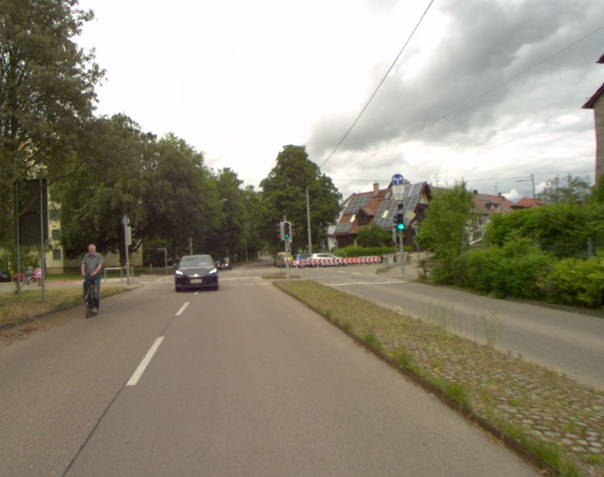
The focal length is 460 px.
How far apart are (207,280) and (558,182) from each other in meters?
41.9

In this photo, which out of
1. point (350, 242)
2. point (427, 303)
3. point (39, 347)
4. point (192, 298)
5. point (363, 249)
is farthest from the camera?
point (350, 242)

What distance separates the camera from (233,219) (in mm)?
73126

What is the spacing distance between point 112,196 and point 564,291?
40.4 metres

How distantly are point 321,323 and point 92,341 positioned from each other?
4.97 meters

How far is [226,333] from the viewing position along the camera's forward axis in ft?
29.2

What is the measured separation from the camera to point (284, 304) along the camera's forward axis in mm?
14134

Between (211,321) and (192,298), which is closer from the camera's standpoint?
(211,321)

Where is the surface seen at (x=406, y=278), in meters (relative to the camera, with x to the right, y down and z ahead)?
(4.79, 1.97, 23.83)

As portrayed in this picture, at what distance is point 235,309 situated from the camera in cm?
1283

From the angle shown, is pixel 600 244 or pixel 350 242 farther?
pixel 350 242

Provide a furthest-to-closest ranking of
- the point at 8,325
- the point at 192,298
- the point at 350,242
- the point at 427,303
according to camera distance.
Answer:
the point at 350,242 → the point at 192,298 → the point at 427,303 → the point at 8,325

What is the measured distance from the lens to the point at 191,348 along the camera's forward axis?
7.56 meters

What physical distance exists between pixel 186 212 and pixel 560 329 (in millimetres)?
44041

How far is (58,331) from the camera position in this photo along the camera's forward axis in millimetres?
9503

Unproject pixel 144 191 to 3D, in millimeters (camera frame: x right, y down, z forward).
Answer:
(-16022, -4732, 43585)

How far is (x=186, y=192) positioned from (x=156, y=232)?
8.00 metres

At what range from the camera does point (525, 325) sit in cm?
1035

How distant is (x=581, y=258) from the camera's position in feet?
55.1

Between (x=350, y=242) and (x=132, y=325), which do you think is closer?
(x=132, y=325)

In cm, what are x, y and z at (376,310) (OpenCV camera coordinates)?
(174, 184, 1215)

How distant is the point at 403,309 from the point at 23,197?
10.2 meters

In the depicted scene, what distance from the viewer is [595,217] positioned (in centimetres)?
1666
